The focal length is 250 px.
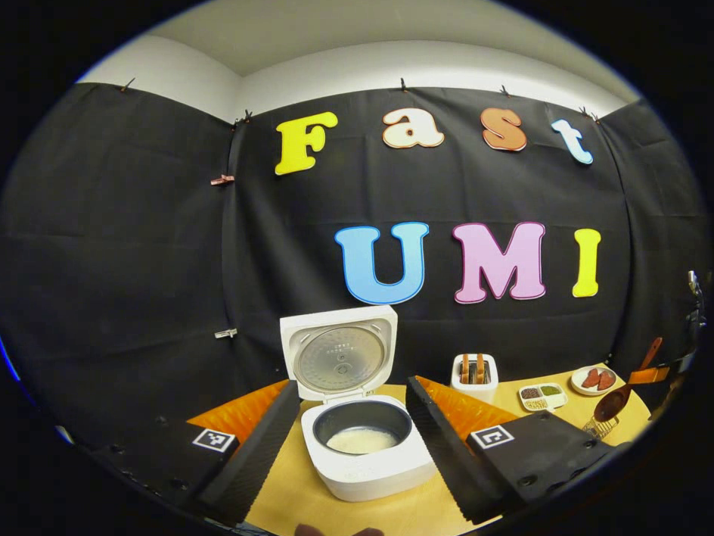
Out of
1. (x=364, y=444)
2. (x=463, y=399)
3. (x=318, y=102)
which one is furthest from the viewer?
(x=318, y=102)

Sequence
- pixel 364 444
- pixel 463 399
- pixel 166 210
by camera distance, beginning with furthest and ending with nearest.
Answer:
pixel 166 210 > pixel 364 444 > pixel 463 399

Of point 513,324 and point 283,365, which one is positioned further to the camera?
point 283,365

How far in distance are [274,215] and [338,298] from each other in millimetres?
454

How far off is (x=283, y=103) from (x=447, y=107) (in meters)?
0.785

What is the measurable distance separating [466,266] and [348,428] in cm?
66.3

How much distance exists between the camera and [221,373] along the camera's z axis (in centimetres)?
81.4

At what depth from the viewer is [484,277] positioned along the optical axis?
0.749m

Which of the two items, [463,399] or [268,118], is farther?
[268,118]

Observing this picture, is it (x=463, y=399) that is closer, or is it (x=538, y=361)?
(x=463, y=399)

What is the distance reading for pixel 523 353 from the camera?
698mm

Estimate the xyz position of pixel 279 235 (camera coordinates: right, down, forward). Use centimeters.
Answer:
(-30.3, -14.8, 90.6)

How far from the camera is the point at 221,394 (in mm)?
773

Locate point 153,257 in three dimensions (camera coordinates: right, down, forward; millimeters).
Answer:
(-698, -44, 615)

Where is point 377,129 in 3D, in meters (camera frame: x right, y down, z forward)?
(0.090, -0.627, 0.816)

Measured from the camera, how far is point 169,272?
2.226 ft

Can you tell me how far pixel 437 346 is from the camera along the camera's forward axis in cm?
78.4

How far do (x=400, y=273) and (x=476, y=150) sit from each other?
614 mm

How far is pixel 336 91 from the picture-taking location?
858 millimetres

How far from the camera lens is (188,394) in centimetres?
63.2

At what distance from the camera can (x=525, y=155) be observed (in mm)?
678

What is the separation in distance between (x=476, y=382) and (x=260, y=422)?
0.591m

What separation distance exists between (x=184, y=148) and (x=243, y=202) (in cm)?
40.9
